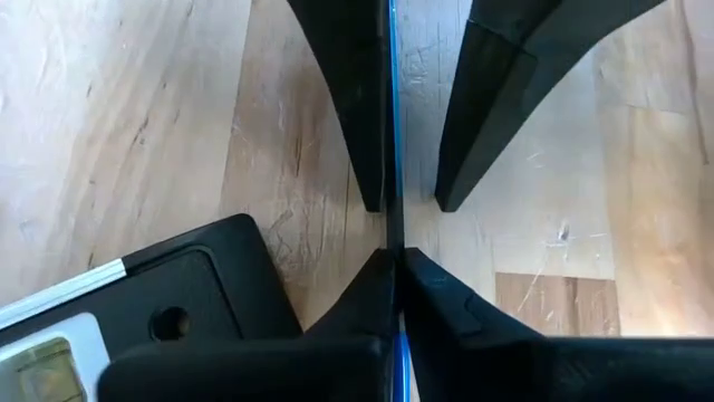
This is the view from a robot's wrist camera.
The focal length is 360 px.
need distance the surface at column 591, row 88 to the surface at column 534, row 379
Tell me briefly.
Straight line: 13.8 cm.
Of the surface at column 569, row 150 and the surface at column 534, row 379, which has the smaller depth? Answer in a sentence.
The surface at column 534, row 379 is closer to the camera.
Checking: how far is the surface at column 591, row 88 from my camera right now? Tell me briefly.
13.8 cm.
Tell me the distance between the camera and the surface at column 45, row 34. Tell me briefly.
Roughly 10.9 cm.
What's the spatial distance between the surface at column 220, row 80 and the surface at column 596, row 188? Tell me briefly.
About 13.5 cm, straight-line.
